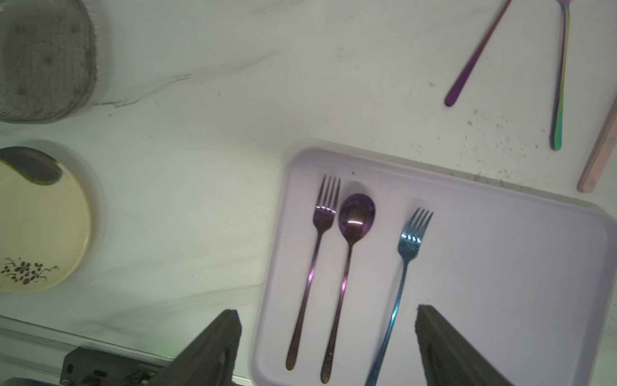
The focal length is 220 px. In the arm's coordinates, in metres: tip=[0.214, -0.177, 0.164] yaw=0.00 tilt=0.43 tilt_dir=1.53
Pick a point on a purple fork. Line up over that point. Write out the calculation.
Purple fork: pixel (324, 215)
Going straight down, the gripper lands at: (311, 234)
Error right in the picture ≈ 0.014 m
Error up in the picture ≈ 0.021 m
Picture right, in the arm's axes = (cos(yaw), sin(yaw)) = (cos(0.00), sin(0.00)) = (1.000, 0.000)
Picture up, in the arm's axes = (-sin(yaw), cos(yaw)) = (0.000, 1.000)
Move = error right × picture right + error up × picture up = 0.014 × (1.000, 0.000) + 0.021 × (0.000, 1.000) = (0.014, 0.021) m
Goal = tip + move = (0.214, -0.177) + (0.014, 0.021) = (0.228, -0.156) m
Length of the move = √(0.014² + 0.021²) = 0.025 m
Lined up already (within 0.02 m)? 0.025 ≥ 0.02, so no
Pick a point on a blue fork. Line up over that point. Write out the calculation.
Blue fork: pixel (412, 235)
Going straight down, the gripper lands at: (311, 234)
Error right in the picture ≈ 0.113 m
Error up in the picture ≈ -0.001 m
Picture right, in the arm's axes = (cos(yaw), sin(yaw)) = (cos(0.00), sin(0.00)) = (1.000, 0.000)
Picture up, in the arm's axes = (-sin(yaw), cos(yaw)) = (0.000, 1.000)
Move = error right × picture right + error up × picture up = 0.113 × (1.000, 0.000) + (-0.001) × (0.000, 1.000) = (0.113, -0.001) m
Goal = tip + move = (0.214, -0.177) + (0.113, -0.001) = (0.327, -0.178) m
Length of the move = √(0.113² + (-0.001)²) = 0.113 m
Lined up already (within 0.02 m)? 0.113 ≥ 0.02, so no
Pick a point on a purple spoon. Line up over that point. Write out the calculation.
Purple spoon: pixel (457, 87)
Going straight down, the gripper lands at: (311, 234)
Error right in the picture ≈ 0.162 m
Error up in the picture ≈ 0.153 m
Picture right, in the arm's axes = (cos(yaw), sin(yaw)) = (cos(0.00), sin(0.00)) = (1.000, 0.000)
Picture up, in the arm's axes = (-sin(yaw), cos(yaw)) = (0.000, 1.000)
Move = error right × picture right + error up × picture up = 0.162 × (1.000, 0.000) + 0.153 × (0.000, 1.000) = (0.162, 0.153) m
Goal = tip + move = (0.214, -0.177) + (0.162, 0.153) = (0.376, -0.024) m
Length of the move = √(0.162² + 0.153²) = 0.223 m
Lined up already (within 0.02 m)? 0.223 ≥ 0.02, so no
